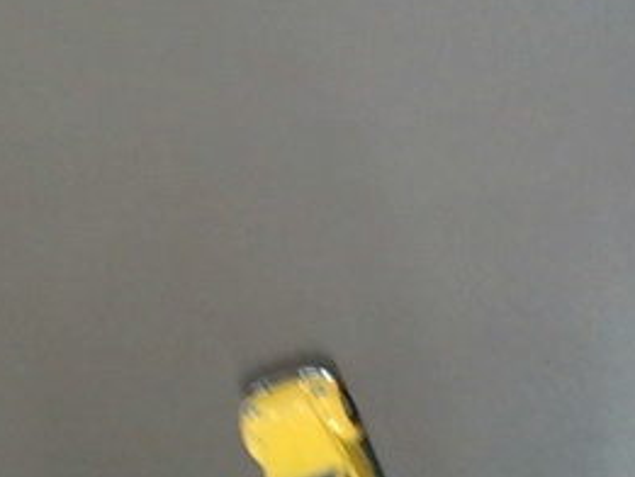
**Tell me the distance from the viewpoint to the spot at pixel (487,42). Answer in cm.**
~37.3 cm

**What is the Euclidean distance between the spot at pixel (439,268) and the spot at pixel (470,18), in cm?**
~10.5 cm

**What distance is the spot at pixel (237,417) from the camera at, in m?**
~0.434 m

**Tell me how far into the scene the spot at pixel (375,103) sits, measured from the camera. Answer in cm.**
~38.8 cm

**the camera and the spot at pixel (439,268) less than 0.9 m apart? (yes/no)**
yes

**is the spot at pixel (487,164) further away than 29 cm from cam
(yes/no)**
yes

